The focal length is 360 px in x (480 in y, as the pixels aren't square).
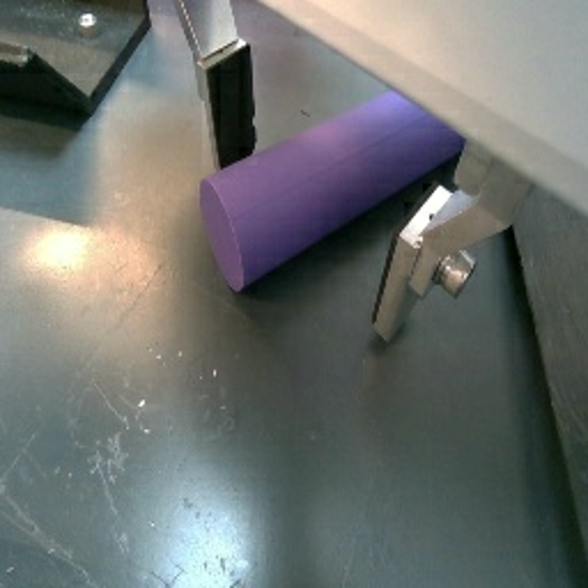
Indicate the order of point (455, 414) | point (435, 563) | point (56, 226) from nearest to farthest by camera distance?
point (435, 563), point (455, 414), point (56, 226)

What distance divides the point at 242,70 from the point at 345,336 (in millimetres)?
90

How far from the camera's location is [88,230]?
147 mm

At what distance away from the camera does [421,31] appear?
2.55 inches

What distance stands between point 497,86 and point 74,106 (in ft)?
0.61

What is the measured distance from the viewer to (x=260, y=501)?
0.344 feet

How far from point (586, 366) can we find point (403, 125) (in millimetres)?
90

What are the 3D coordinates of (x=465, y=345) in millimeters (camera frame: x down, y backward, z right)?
(15, -133, 66)

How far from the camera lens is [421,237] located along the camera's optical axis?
10.6 cm

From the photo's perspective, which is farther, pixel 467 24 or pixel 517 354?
pixel 517 354

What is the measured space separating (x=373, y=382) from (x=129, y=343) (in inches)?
3.38

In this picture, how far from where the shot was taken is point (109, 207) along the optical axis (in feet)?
0.51

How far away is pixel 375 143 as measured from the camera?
0.454 ft

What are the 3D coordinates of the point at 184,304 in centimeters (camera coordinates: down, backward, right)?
(0.3, -13.4, -3.8)

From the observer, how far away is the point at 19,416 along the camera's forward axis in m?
0.11

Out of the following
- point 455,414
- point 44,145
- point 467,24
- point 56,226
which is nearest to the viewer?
point 467,24

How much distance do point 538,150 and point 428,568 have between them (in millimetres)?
86

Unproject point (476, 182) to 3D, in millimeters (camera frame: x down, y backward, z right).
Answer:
(-21, -90, 48)

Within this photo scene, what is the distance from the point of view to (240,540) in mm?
100

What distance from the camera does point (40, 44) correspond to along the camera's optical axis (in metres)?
0.20

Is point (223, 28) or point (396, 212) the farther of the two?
point (396, 212)

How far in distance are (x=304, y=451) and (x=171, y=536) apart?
0.04 m

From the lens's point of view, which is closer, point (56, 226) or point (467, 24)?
point (467, 24)
